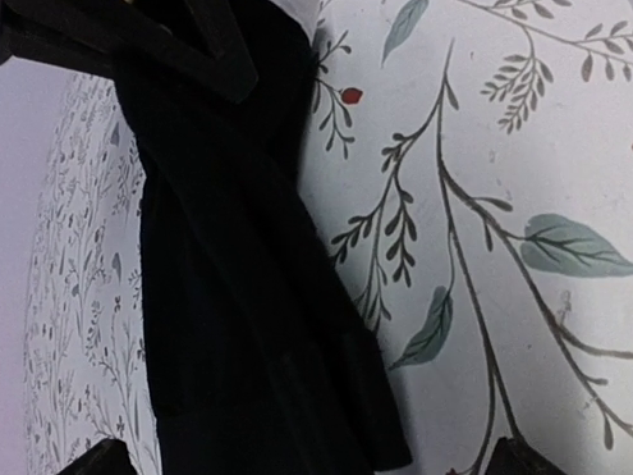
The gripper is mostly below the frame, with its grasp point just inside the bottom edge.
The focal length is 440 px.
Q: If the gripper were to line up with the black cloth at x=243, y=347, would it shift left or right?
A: From what I can see, left.
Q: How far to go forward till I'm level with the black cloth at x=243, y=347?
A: Close to 6.2 cm.
